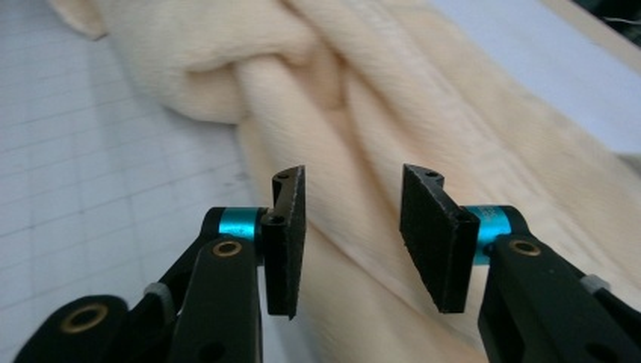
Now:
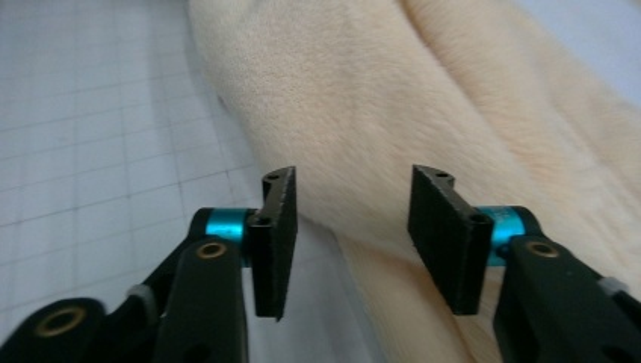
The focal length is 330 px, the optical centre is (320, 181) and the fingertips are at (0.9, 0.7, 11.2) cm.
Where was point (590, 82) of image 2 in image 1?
[500, 78]
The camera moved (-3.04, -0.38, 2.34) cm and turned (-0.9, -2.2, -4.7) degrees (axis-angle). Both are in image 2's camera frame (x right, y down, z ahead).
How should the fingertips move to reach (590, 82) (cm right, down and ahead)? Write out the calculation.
Same point in image 1: (500, 78)
Lens distortion: small
With the camera's turn undone = (500, 78) rotated by (0.9, 2.2, 4.7) degrees = (526, 86)
Disparity in x = 526 − 590 = -64 px
Pixels from centre = 526 − 320 = 206 px
Depth = (focal length × move right − pixels from centre × move ahead) / disparity = (330 × (-3.04) − 206 × 2.34) / (-64) = (-1003.2 − 482.04) / (-64) = -1485.24 / (-64) = 23.2 cm
Right of the camera ≈ 19.2 cm
Down from the camera ≈ -7.0 cm
From the fingertips = (right, down, depth) − fingertips = (19.2, -7.0, 23.2) − (0.9, 0.7, 11.2) = (18.3, -7.7, 12.0) cm
Between the fingers? no
